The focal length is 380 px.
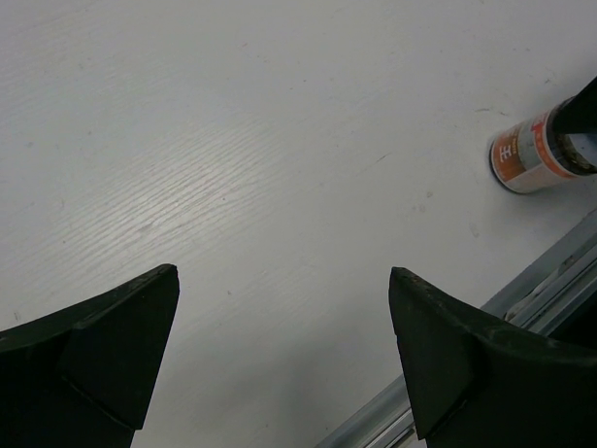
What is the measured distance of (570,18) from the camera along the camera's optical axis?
1.301 feet

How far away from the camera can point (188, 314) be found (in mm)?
279

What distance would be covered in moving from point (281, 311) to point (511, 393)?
23.8cm

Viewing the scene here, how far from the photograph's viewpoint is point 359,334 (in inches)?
11.94

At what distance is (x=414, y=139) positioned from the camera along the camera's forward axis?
0.34 m

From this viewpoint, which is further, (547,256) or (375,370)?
(547,256)

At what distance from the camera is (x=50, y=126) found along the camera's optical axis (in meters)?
0.28

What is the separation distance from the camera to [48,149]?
0.28 meters

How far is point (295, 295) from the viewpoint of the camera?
29.7 cm

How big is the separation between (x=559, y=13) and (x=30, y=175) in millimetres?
512

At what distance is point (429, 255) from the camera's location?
12.84 inches

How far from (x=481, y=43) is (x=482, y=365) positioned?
0.39 metres

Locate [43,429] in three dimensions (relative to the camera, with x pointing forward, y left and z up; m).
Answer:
(0.072, 0.049, -0.040)

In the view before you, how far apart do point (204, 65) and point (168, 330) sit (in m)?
0.24

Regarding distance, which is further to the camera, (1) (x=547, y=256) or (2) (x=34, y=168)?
(1) (x=547, y=256)

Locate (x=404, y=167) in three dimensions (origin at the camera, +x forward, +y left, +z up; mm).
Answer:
(333, -92, 49)

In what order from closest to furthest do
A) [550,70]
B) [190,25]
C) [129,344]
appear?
1. [129,344]
2. [190,25]
3. [550,70]

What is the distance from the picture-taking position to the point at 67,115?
281 mm

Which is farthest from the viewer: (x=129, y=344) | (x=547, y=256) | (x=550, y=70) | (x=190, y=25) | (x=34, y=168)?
(x=550, y=70)

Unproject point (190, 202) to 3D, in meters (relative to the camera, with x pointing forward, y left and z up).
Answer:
(0.290, 0.082, 0.016)

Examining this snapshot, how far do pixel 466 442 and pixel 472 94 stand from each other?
34.9cm

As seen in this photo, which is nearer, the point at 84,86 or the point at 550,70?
the point at 84,86

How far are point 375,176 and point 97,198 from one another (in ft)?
0.72
